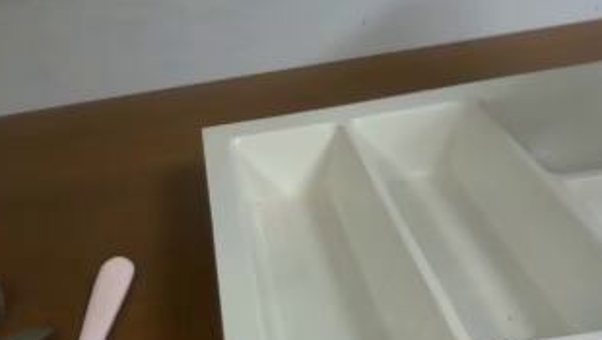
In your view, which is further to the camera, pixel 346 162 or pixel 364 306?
pixel 346 162

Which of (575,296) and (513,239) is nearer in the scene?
(575,296)

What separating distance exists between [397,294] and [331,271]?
0.056 metres

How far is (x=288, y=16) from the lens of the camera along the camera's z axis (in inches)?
23.58

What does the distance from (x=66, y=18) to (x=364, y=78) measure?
0.917ft

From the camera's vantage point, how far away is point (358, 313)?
349 mm

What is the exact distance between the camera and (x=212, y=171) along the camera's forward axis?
0.379 meters

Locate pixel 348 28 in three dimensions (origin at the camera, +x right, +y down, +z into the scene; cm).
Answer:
(4.3, -13.5, 61.5)

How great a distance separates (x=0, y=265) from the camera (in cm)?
39.2

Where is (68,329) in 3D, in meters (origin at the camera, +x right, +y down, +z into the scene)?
(-0.131, 0.090, 0.342)

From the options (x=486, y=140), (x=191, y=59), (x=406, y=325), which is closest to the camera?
(x=406, y=325)

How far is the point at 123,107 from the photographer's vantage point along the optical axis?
581mm

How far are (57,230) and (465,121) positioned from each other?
28.4 centimetres

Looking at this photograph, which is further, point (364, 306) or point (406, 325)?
point (364, 306)

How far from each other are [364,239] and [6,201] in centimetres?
27.3

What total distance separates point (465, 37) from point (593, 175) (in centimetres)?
31.6

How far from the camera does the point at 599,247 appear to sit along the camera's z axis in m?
0.315

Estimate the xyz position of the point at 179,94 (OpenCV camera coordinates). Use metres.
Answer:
(-0.117, -0.073, 0.596)

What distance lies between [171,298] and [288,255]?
7.7cm

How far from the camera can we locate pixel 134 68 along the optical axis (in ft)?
1.946

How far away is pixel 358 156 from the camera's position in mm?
396

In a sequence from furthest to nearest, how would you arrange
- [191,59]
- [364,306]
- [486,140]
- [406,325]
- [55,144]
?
[191,59] > [55,144] > [486,140] > [364,306] > [406,325]

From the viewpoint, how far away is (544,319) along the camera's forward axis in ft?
1.099
